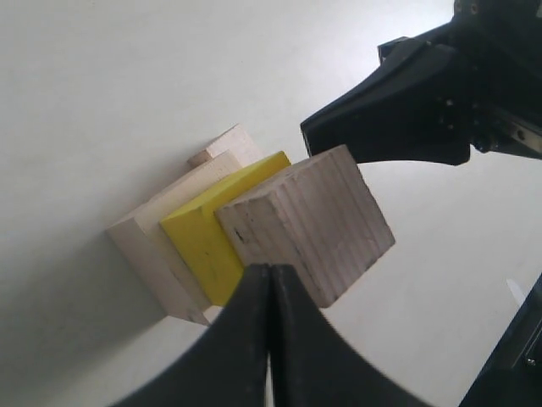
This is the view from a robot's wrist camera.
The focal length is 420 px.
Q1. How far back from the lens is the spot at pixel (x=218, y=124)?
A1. 36.3 cm.

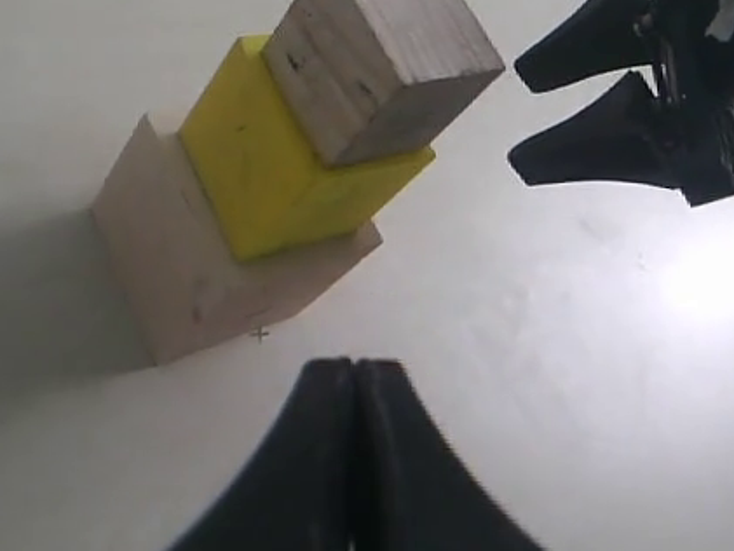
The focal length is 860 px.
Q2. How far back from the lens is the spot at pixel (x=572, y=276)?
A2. 54.1 cm.

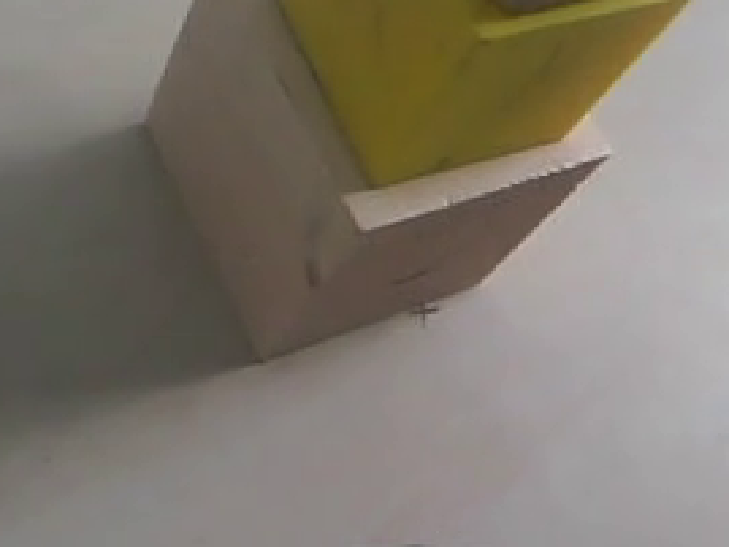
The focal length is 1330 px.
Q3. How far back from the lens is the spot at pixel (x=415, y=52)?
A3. 28.0 cm.

